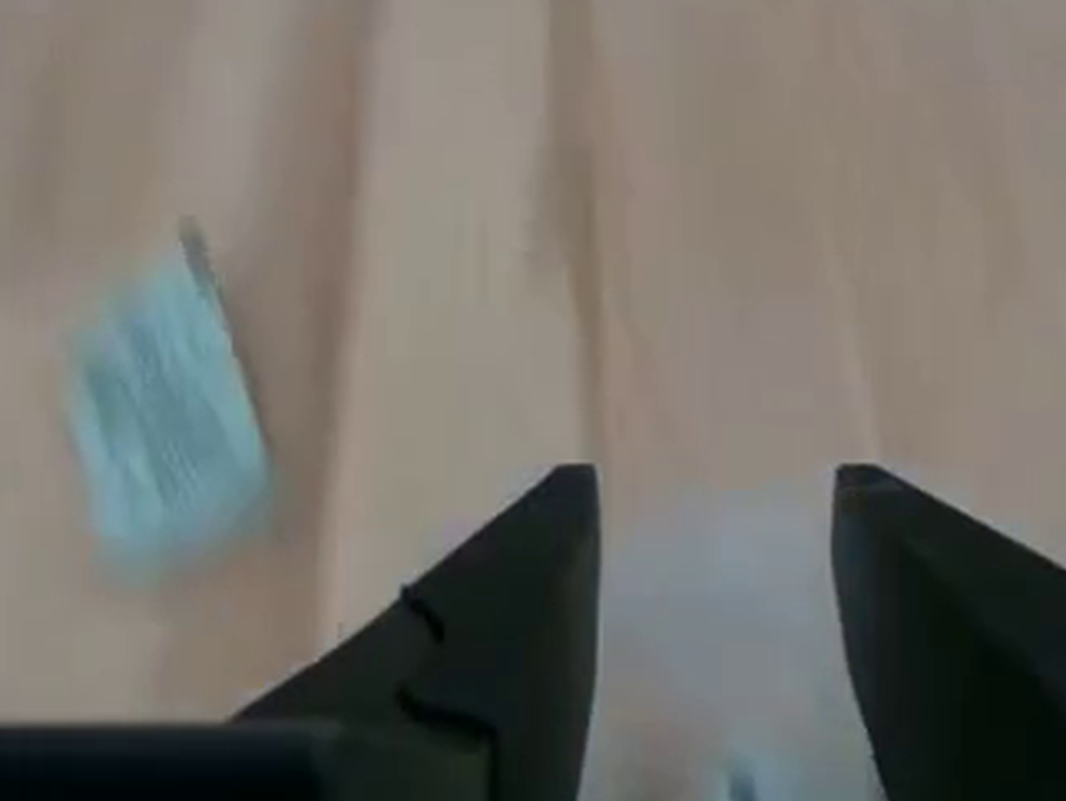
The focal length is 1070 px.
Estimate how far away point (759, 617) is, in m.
0.17
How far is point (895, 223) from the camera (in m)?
0.20
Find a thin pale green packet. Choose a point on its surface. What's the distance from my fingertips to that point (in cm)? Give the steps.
Where the fingertips would meet: pixel (712, 507), depth ≈ 10.9 cm
Thin pale green packet: pixel (157, 388), depth ≈ 19.6 cm
Ahead = object depth - fingertip depth = 19.6 - 10.9 = 8.7 cm
Right of the fingertips ≈ -9.4 cm
Down from the fingertips ≈ -0.7 cm
Distance = sqrt(ahead^2 + right^2 + down^2) = sqrt(8.7^2 + (-9.4)^2 + (-0.7)^2) = 12.8 cm
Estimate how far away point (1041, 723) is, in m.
0.06
